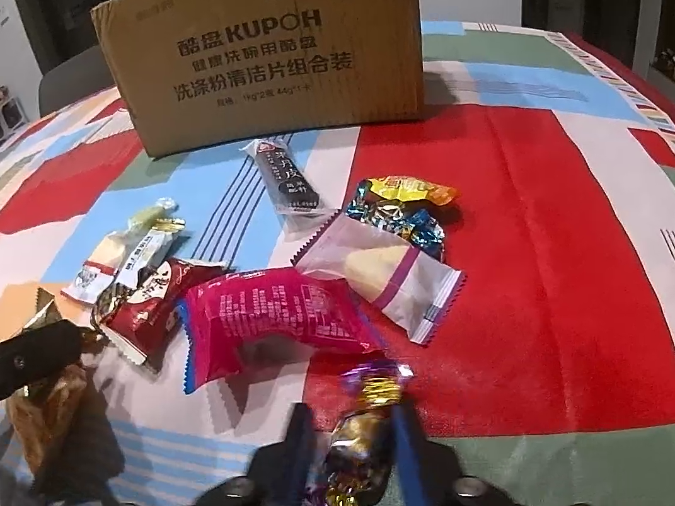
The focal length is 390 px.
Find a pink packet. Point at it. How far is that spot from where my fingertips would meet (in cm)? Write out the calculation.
Where the fingertips would meet: at (356, 415), depth ≈ 12.9 cm
Pink packet: at (229, 310), depth ≈ 12.9 cm
Ahead = object depth - fingertip depth = 12.9 - 12.9 = 0.0 cm
Right of the fingertips ≈ -4.3 cm
Down from the fingertips ≈ -3.6 cm
Total distance = √(ahead² + right² + down²) = √(0.0² + (-4.3)² + (-3.6)²) = 5.6 cm
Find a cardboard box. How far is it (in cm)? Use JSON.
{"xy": [289, 32], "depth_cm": 20.6}
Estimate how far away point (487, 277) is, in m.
0.164
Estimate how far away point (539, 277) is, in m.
0.160
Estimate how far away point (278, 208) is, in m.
0.196
